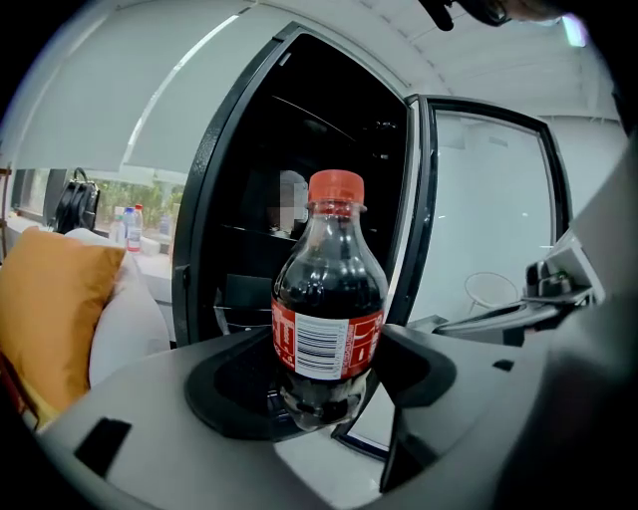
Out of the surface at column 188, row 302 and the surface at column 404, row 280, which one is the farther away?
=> That's the surface at column 404, row 280.
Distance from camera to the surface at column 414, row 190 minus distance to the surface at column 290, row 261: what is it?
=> About 19.9 cm further away.
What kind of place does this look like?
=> It looks like a bright indoor room with white walls and window blinds.
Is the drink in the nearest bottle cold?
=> I can't tell how cold the drink is from a photo.
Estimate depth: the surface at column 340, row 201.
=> 6.1 cm, roughly.
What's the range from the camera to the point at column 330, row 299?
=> Depth: 5.1 cm.
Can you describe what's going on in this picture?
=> A wide, curved view shows a plastic bottle of dark drink with a red cap standing in front of the camera, between the gripper's dark jaws. Behind it are a tall black-framed opening and a glass panel with a dark frame. To the left, an orange cushion and a white one sit near a window, with a few more bottles on the sill.
